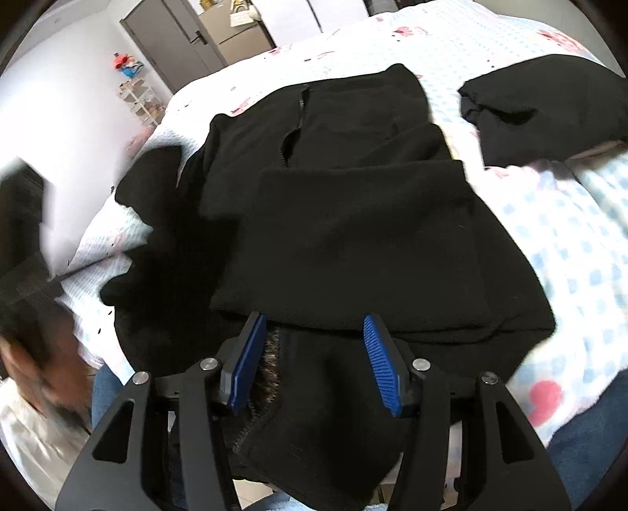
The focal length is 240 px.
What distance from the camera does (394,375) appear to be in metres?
0.07

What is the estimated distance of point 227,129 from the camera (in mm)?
417

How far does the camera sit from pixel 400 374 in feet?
0.22

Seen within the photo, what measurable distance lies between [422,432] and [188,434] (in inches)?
2.26

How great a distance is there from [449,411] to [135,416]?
8.5 cm

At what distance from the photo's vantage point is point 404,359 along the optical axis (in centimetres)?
7.6

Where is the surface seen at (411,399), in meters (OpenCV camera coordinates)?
(0.030, 0.042, 0.060)

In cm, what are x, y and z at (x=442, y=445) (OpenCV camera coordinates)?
(3.1, 4.5, 3.9)

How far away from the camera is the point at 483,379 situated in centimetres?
5.9

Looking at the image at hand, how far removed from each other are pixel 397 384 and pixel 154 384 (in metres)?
0.08

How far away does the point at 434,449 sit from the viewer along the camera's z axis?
0.127ft

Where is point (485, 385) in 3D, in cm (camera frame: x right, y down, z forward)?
(5.6, 4.0, 5.6)

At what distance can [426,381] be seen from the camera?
0.06m

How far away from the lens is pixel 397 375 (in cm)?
6.9

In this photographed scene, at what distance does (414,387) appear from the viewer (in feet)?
0.21

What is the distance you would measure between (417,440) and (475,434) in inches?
0.86
